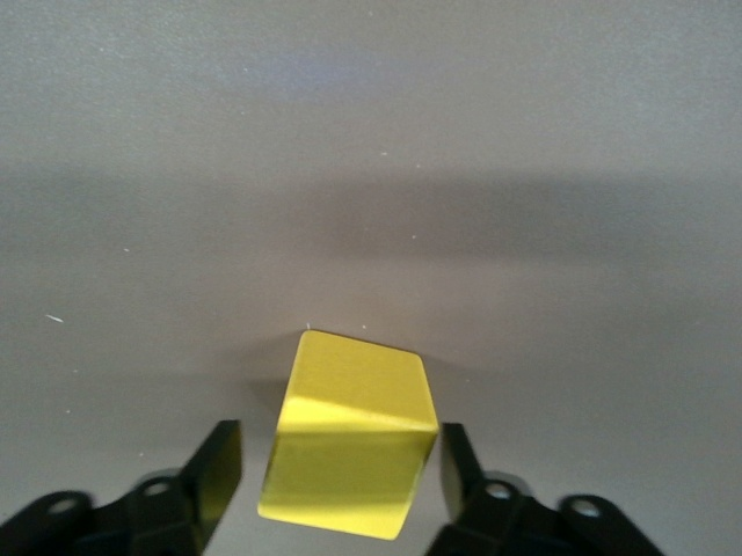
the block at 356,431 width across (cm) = 5.0
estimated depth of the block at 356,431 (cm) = 14.3
